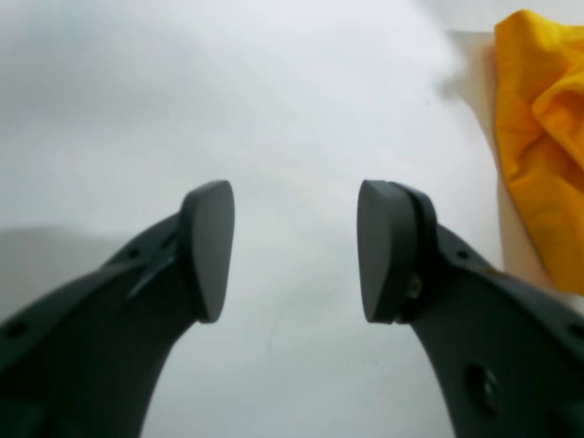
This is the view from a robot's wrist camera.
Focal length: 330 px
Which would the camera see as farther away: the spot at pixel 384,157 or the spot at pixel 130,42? Of the two, the spot at pixel 384,157 and the spot at pixel 130,42, the farther is the spot at pixel 384,157.
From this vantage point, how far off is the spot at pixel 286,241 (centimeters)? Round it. The spot at pixel 286,241 sits 17 cm from the camera.
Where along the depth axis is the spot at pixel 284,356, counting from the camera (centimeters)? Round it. The distance from the camera to the spot at pixel 284,356 comes out to 17 cm.
